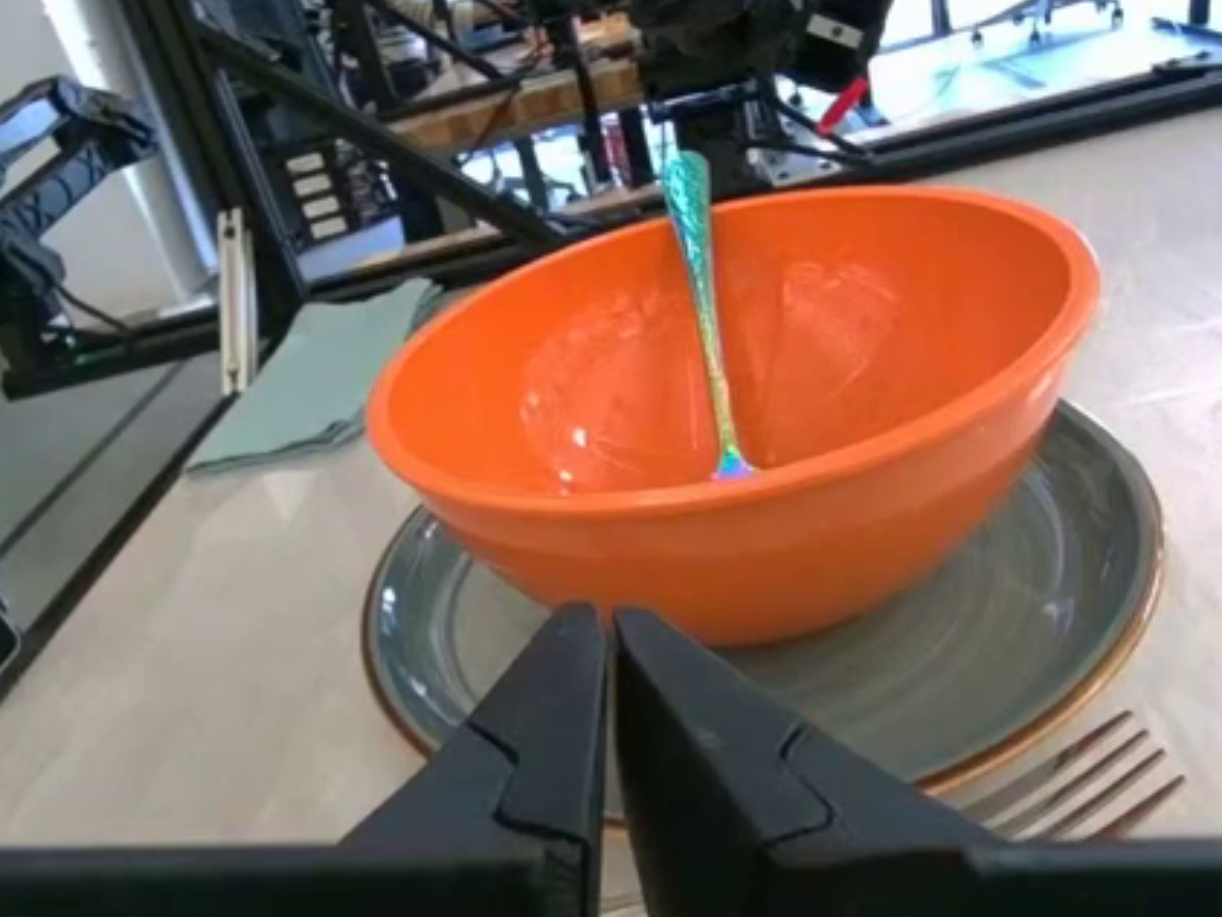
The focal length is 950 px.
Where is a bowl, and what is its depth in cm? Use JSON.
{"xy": [907, 294], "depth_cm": 34.0}
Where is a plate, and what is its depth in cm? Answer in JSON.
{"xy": [938, 683], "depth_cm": 25.5}
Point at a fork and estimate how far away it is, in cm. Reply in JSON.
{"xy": [1113, 764], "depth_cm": 23.7}
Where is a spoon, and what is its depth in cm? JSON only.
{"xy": [689, 169], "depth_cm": 36.9}
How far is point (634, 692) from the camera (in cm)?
8.8
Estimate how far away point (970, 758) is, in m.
0.227
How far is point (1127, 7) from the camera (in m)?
4.375
